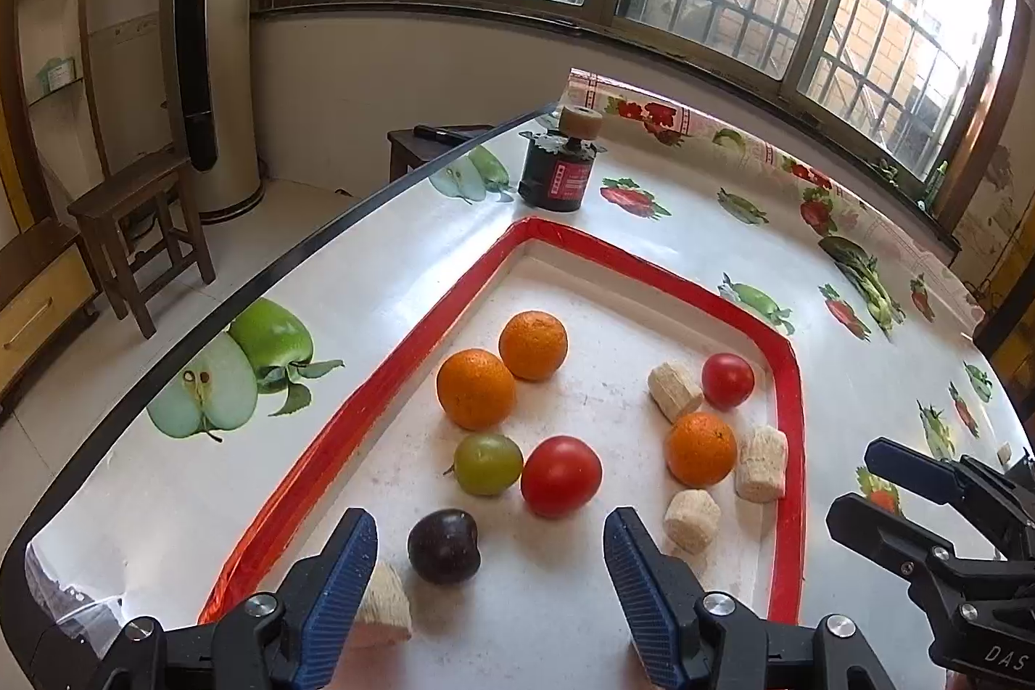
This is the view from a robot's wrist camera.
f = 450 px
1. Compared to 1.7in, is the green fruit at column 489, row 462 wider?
No.
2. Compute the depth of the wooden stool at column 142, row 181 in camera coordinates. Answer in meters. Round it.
Somewhere near 0.91m.
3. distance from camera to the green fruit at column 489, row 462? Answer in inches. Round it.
It's about 7in away.
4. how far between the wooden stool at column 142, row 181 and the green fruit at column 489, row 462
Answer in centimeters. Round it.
144cm or so.
